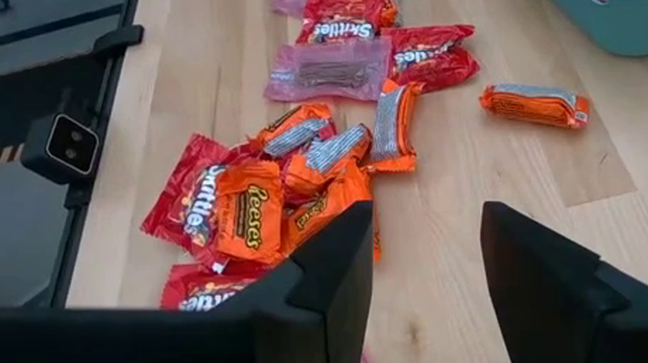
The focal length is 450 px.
Operator: In the camera image, does the orange candy packet at 536,104 fail to be on the gripper's right?
Robot: No.
Operator: If a robot asked for the item further right, in the camera's view, chose wrongly, which did it take, the orange candy packet at 536,104 or the pink packet at 335,69?
Robot: The pink packet.
